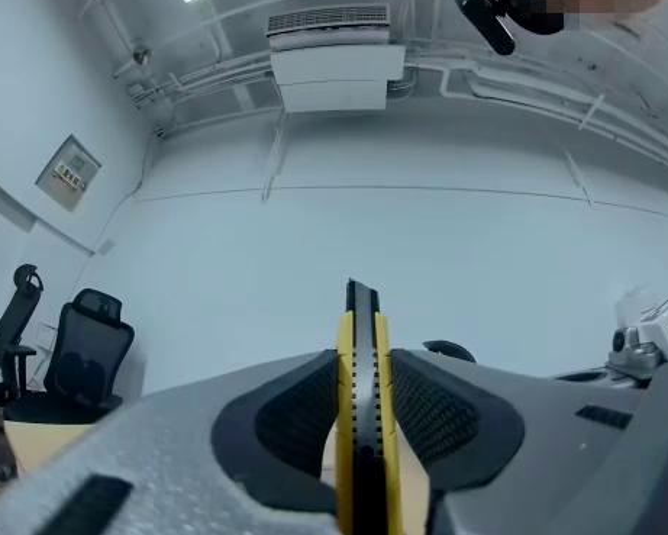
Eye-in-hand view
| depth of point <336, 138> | 5 ft |
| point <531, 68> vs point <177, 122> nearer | Point <531, 68> |
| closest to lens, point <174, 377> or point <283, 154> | Point <174, 377> |
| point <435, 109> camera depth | 5 ft |
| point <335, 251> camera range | 4 ft |
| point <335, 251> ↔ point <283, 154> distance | 3 ft |
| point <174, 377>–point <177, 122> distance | 8 ft |
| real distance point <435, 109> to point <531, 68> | 3 ft |
